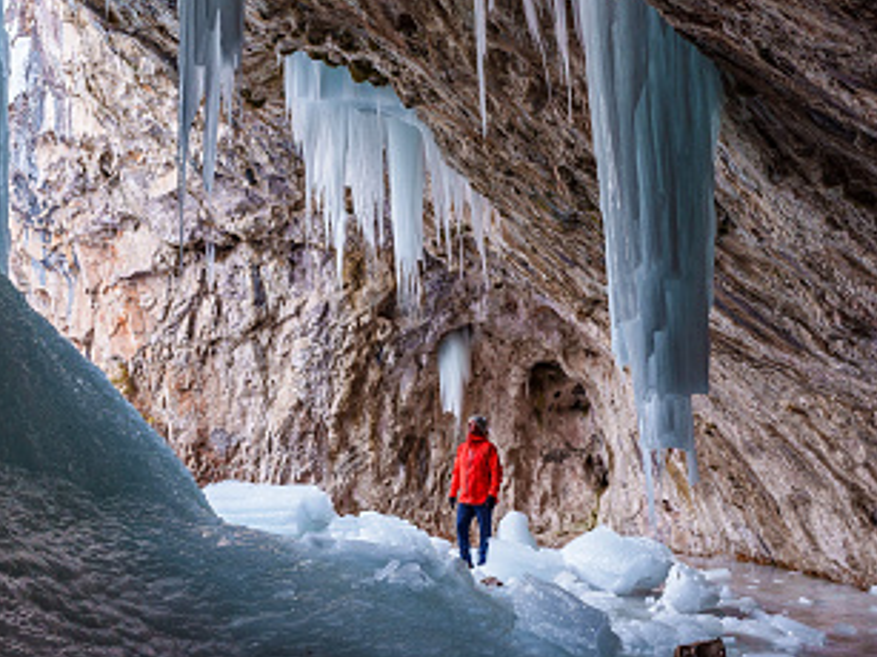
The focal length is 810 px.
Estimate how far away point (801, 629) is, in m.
5.06
